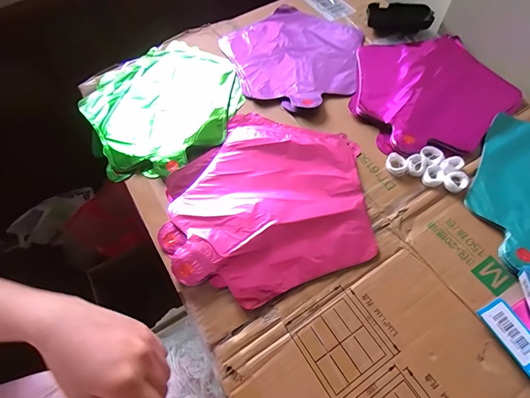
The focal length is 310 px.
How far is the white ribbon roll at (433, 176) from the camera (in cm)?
39.2
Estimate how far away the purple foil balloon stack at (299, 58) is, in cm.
52.0
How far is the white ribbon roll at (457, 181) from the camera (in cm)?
38.5
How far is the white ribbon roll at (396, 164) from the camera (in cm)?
39.7
